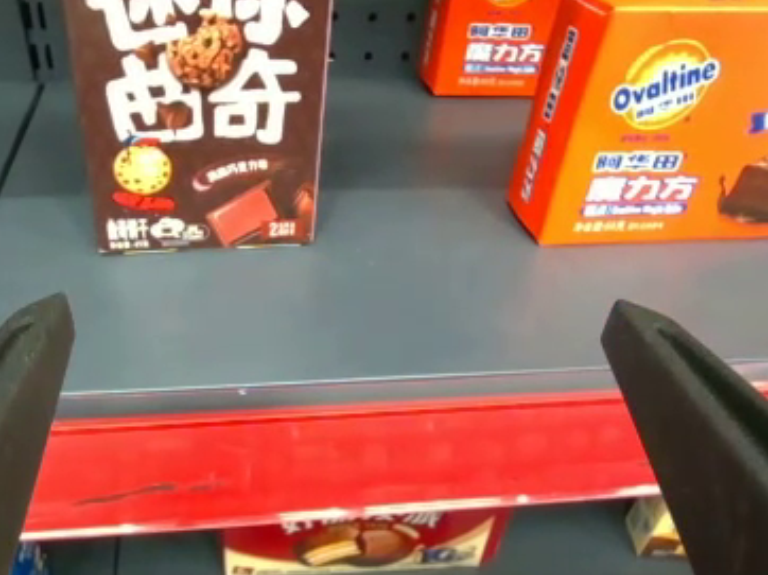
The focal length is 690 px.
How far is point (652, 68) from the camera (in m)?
0.268
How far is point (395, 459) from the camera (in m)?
0.244
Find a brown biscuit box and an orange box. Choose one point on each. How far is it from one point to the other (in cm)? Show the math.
Brown biscuit box: pixel (196, 96), depth ~ 26.7 cm
Orange box: pixel (711, 109), depth ~ 28.2 cm
Offset in the image plane ~ 21.1 cm
Depth offset = 28.2 - 26.7 = 1.5 cm
Straight-line distance = sqrt(offset in the image plane**2 + depth offset**2) = sqrt(21.1**2 + 1.5**2) = 21.2 cm
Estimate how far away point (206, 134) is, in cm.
27.5
